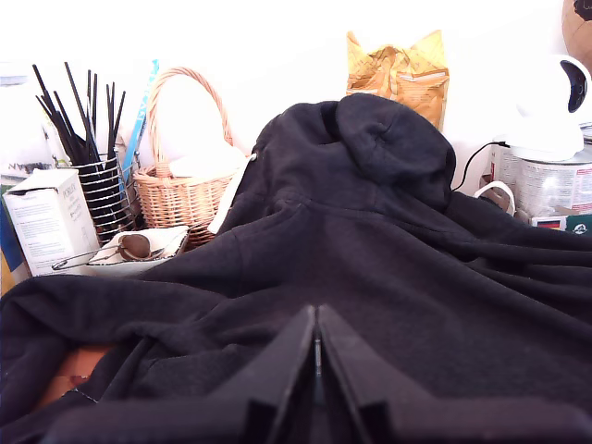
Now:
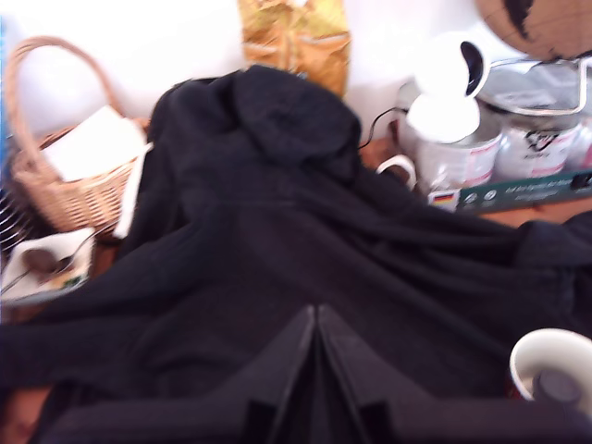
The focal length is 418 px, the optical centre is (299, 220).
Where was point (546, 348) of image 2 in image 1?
out of view
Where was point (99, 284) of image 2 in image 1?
[184, 257]
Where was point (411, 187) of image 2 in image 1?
[510, 214]
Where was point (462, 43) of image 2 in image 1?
[562, 61]
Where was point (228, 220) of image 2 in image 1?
[316, 221]
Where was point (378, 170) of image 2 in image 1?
[474, 195]
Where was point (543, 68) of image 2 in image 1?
out of view
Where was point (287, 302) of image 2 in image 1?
[371, 301]
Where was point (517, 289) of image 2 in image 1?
out of view
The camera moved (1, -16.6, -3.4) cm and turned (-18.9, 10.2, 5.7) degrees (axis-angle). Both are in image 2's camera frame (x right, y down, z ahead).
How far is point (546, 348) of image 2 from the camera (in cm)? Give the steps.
Match in image 1: out of view, so can't triangulate
Depth ≈ 37.8 cm
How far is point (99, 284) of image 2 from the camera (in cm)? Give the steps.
Match in image 1: (184, 257)
Lens distortion: small
Corrected for the turn = (184, 257) rotated by (18.9, -10.2, -5.7) degrees = (92, 131)
Parallax in y = 131 - 284 = -153 px
Pixels from centre = 131 - 220 = -89 px
Depth = (focal length · move down - pixels from centre · move ahead) / parallax = (418 · (-16.6) - (-89) · (-3.4)) / (-153) = (-6938.8 - 302.6) / (-153) = -7241.4 / (-153) = 47.3 cm
